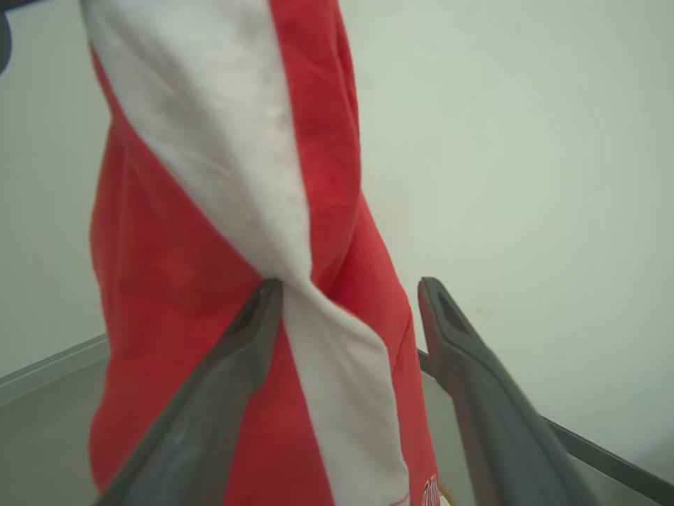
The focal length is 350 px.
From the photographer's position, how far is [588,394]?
1.678 feet

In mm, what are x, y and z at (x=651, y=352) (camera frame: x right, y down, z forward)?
(442, 138, 434)

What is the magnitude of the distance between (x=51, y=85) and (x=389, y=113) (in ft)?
1.84

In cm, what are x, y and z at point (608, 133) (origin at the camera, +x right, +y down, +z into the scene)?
(34.5, -15.4, 42.0)

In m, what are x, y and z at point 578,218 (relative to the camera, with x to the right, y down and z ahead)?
(0.342, -0.049, 0.467)

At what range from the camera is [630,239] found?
16.78 inches

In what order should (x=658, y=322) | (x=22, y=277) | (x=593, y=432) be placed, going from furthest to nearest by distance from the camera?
(x=22, y=277) > (x=593, y=432) > (x=658, y=322)

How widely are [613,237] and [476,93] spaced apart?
0.943 feet

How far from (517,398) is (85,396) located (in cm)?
91.4

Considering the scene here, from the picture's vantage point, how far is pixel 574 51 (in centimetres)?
42.4

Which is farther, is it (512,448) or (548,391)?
(548,391)

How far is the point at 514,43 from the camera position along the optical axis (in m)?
0.47

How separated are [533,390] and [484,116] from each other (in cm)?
47.6

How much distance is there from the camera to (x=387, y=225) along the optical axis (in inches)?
28.47

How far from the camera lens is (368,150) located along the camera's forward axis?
2.310 ft

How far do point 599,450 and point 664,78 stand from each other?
556mm

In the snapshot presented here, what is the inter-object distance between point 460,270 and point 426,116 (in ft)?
0.91

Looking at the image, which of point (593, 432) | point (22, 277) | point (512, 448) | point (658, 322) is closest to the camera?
point (512, 448)

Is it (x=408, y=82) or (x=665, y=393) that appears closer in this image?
(x=665, y=393)

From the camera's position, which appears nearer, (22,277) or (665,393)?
(665,393)

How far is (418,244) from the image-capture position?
0.68 m

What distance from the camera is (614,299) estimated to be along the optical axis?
0.46m

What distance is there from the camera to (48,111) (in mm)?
594
